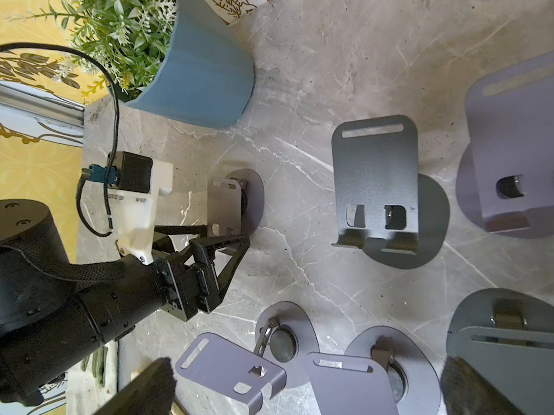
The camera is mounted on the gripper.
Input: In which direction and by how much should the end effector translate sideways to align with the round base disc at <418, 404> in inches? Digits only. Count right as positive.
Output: 3.8
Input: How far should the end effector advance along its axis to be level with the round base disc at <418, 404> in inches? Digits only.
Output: 3.3
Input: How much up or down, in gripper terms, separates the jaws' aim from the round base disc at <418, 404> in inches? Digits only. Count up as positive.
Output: -6.0
